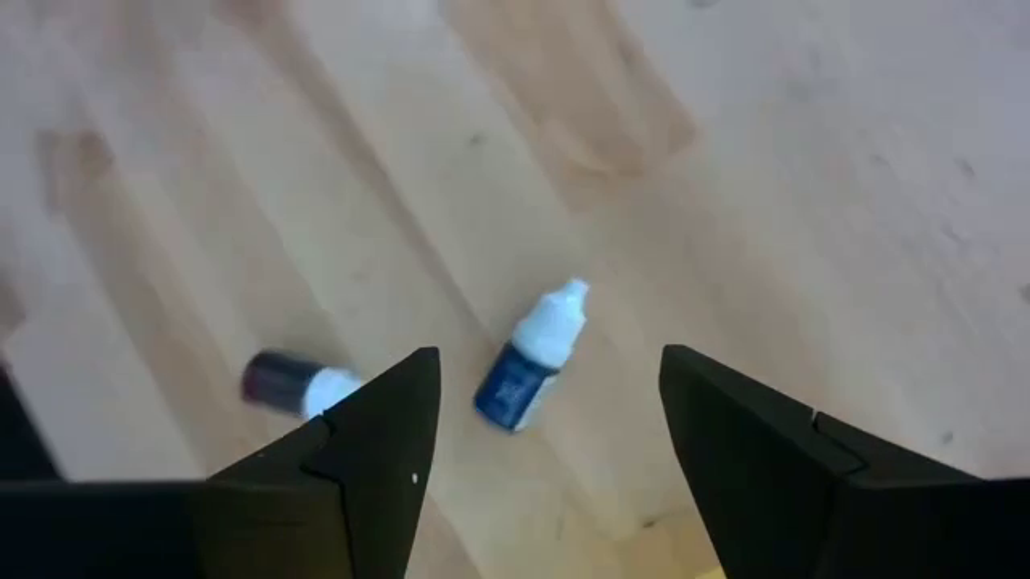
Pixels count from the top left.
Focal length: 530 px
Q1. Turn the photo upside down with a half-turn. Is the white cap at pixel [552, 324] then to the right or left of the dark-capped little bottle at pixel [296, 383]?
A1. Left

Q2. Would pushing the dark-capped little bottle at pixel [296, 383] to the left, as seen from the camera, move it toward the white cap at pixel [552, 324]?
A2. No

